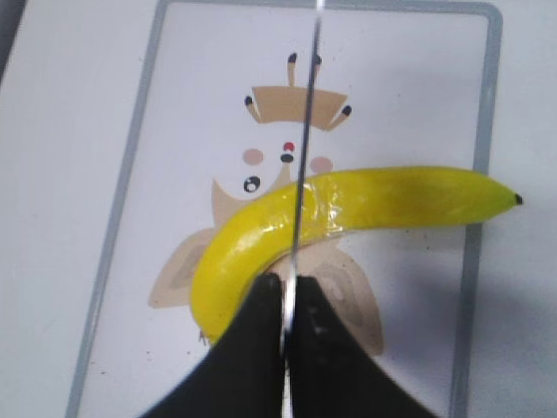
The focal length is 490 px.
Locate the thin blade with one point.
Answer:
(313, 79)

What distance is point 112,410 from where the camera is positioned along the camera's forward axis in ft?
0.988

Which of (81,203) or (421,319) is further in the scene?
(81,203)

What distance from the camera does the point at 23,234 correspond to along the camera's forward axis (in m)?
0.347

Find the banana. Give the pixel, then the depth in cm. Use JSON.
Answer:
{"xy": [354, 204], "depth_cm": 26.3}

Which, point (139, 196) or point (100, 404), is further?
point (139, 196)

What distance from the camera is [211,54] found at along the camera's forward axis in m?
0.345

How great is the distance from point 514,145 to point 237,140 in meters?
0.169

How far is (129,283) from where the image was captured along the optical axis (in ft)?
1.040

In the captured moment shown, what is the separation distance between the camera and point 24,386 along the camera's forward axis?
32.1cm

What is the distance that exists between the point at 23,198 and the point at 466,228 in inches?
11.80

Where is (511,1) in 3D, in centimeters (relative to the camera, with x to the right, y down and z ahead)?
(14.8, -13.1, 30.8)

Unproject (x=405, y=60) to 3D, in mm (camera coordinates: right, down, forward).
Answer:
(81, -96, 313)

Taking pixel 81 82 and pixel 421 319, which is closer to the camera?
pixel 421 319

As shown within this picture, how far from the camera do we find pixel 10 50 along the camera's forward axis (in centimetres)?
41.3

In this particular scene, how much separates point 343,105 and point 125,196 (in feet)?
0.520

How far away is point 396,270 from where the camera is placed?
283 mm

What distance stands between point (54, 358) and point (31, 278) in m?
0.057

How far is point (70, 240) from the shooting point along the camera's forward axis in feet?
1.108
